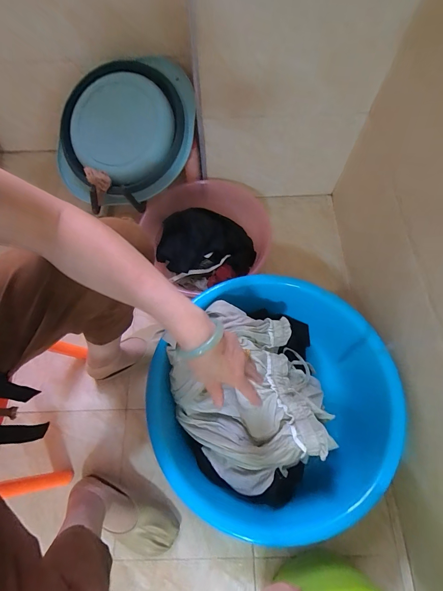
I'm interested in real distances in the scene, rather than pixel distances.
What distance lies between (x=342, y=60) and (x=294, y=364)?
0.662m

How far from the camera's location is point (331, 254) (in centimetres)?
89.3

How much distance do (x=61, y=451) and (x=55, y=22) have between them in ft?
3.323

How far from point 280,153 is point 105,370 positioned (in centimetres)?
70.2

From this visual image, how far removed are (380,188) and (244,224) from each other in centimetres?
37.3

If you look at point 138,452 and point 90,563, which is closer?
point 90,563

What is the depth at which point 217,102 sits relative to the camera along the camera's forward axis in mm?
684

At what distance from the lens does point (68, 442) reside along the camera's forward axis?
712 mm

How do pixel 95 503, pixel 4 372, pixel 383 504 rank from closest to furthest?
1. pixel 4 372
2. pixel 95 503
3. pixel 383 504

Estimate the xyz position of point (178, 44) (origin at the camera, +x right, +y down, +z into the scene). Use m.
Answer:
(-0.095, -0.561, 0.667)

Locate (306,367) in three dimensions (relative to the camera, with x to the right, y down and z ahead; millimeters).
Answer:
(196, 166, 687)

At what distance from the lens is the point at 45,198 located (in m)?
0.331

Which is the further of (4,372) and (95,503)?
(95,503)

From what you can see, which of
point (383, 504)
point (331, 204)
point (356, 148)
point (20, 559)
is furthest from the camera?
point (331, 204)

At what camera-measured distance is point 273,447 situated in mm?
520

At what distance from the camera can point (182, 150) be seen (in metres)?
0.756

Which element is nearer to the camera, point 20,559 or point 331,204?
point 20,559

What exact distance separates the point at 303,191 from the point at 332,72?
317 millimetres

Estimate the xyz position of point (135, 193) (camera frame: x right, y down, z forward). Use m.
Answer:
(-0.219, -0.259, 0.758)

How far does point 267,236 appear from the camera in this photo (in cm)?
86.2

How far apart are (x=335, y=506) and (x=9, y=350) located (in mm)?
608

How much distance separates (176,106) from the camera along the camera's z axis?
2.457 ft

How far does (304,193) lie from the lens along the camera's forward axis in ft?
3.084
